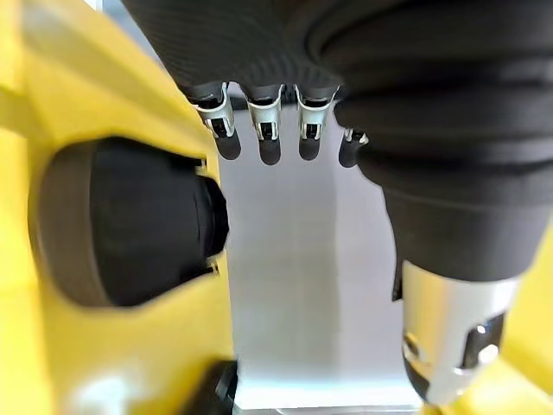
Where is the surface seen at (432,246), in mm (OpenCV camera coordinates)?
(38, 6, 68)

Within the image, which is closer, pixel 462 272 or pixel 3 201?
pixel 462 272

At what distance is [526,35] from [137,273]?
7.61 inches

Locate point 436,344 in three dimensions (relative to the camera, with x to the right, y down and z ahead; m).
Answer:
(0.043, 0.034, 0.076)

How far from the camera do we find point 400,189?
2.68 inches

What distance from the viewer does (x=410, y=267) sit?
77 millimetres

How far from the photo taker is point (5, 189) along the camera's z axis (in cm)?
10.3

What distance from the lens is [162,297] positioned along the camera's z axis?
190mm

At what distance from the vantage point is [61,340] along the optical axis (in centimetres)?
12.3

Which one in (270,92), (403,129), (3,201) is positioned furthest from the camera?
(270,92)

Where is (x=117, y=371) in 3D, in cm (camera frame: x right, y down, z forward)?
(-9.2, 8.3, 15.1)

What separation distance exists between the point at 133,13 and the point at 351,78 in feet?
0.193

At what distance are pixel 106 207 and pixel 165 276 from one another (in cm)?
6.7

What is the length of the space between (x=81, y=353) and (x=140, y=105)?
15.2 centimetres

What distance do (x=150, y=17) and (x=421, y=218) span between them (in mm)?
86

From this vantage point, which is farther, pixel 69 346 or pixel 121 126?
pixel 121 126

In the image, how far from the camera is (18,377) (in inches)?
4.08

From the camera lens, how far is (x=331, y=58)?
0.211 ft

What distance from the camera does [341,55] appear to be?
0.201 feet

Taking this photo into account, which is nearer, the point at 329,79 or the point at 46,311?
the point at 329,79

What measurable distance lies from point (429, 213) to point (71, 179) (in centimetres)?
15.2

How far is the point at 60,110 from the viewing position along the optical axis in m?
0.128

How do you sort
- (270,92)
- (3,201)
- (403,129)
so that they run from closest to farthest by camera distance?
1. (403,129)
2. (3,201)
3. (270,92)
